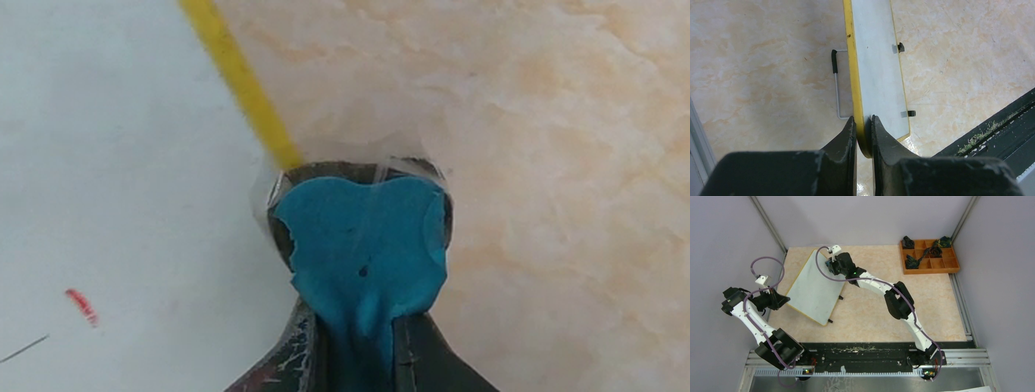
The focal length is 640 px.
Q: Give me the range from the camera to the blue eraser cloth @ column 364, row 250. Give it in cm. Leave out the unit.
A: 11.9
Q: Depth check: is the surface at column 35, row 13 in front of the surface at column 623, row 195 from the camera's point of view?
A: No
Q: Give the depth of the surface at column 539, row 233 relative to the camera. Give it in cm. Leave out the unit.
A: 29.2
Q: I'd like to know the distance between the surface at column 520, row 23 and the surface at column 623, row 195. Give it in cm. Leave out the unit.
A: 11.1
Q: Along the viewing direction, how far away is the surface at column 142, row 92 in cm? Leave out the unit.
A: 36.6
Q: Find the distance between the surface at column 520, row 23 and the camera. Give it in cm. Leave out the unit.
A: 34.2
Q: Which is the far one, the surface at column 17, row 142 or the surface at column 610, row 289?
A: surface at column 17, row 142
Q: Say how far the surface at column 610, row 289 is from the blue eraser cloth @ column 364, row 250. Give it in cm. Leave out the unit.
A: 19.6
